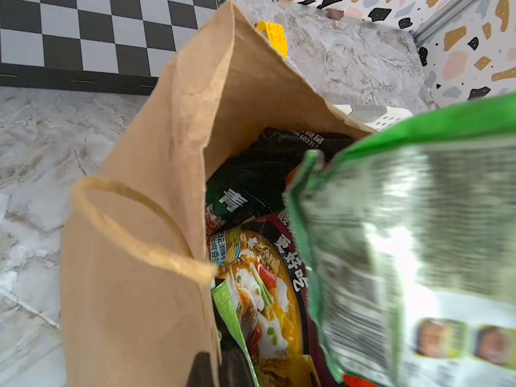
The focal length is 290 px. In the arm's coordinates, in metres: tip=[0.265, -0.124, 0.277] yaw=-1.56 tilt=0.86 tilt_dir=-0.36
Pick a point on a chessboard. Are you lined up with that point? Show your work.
Chessboard: at (50, 12)
Going straight down, the gripper lands at: (128, 322)
Error right in the image ≈ -0.123 m
Error up in the image ≈ 0.318 m
Image right, in the arm's axes = (cos(yaw), sin(yaw)) = (cos(-1.56), sin(-1.56)) = (0.011, -1.000)
Image up, in the arm's axes = (-sin(yaw), cos(yaw)) = (1.000, 0.011)
Move = error right * image right + error up * image up = -0.123 * (0.011, -1.000) + 0.318 * (1.000, 0.011) = (0.317, 0.126) m
Goal = tip + move = (0.265, -0.124) + (0.317, 0.126) = (0.582, 0.002) m
Length of the move = sqrt(0.317^2 + 0.126^2) = 0.341 m
Lined up (within 0.02 m)? 0.341 >= 0.02, so no
